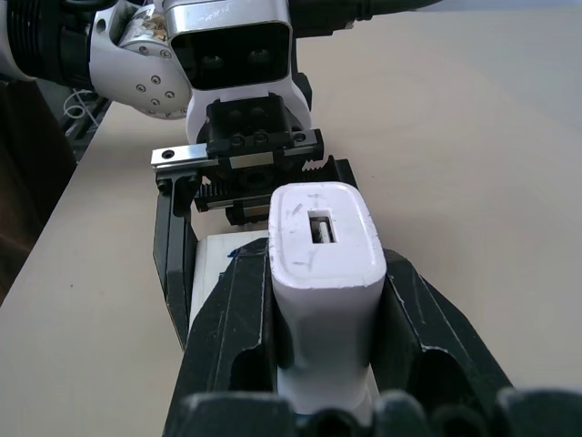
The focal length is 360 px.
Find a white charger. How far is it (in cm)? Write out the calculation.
Location: (326, 255)
Edges: (278, 304), (377, 301)
Span in the image = sqrt((377 - 278)^2 + (304 - 301)^2) = 99 px
True span: about 1.9 cm
Depth = focal length * true span / span in the image = 360 * 1.9 / 99 = 6.9 cm
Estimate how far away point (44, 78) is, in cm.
22.5
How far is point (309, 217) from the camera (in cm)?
8.5
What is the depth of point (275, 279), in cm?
6.9
